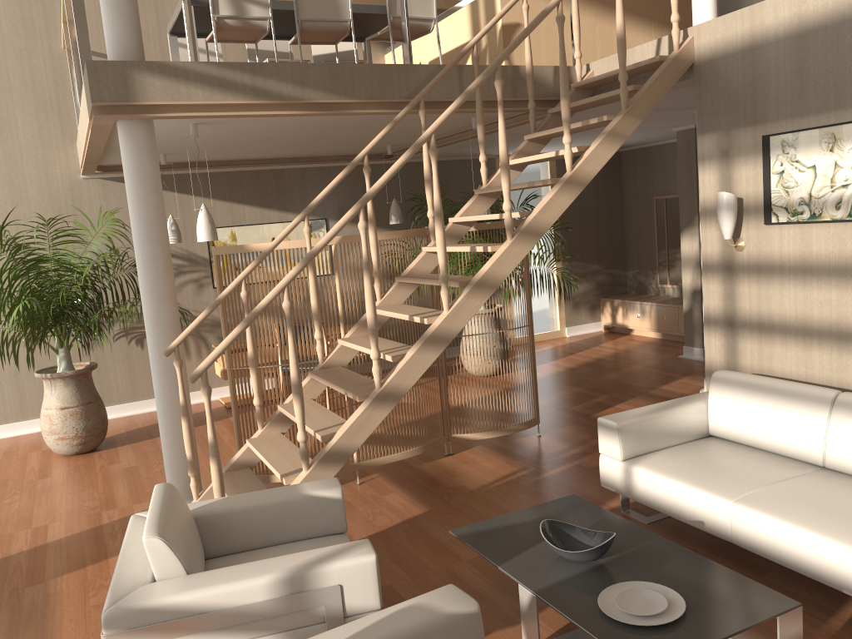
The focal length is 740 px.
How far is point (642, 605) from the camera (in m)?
2.56
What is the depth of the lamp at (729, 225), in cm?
426.0
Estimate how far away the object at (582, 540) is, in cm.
296.7
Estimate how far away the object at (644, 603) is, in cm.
257.1
